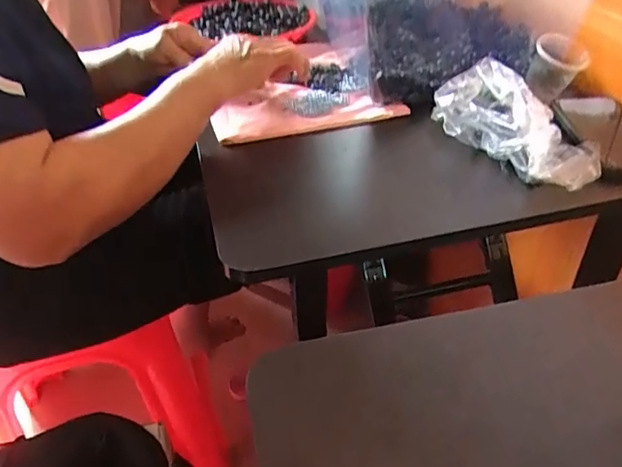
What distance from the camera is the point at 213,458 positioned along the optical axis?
1.109 metres

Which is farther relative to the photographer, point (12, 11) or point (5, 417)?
point (5, 417)

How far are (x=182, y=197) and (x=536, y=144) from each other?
0.526 m

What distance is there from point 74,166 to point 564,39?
22.68 inches

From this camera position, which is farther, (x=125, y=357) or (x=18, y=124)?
(x=125, y=357)

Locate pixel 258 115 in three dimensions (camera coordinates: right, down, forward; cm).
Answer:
(-6.6, -14.8, 67.5)

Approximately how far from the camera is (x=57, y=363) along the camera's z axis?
81.3cm

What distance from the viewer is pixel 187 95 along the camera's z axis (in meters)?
0.556

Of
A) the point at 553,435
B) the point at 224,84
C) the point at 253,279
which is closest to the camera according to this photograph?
the point at 553,435

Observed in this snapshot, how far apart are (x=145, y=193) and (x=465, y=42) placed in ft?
1.748

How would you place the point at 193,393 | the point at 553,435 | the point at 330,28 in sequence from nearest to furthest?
1. the point at 553,435
2. the point at 330,28
3. the point at 193,393

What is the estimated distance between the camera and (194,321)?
1.111 meters

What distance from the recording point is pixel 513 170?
1.836ft

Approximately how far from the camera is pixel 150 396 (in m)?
0.921

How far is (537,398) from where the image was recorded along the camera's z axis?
0.360 meters

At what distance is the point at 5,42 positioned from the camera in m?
0.568

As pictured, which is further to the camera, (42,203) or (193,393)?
(193,393)

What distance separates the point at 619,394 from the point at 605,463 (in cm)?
4.7

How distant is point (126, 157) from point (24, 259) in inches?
5.34

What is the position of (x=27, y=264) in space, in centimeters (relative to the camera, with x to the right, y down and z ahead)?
(-26.9, 3.0, 51.0)

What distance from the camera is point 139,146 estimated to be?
50.9cm

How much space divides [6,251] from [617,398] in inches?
20.19

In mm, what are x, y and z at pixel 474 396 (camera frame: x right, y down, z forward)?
(111, 110, 364)
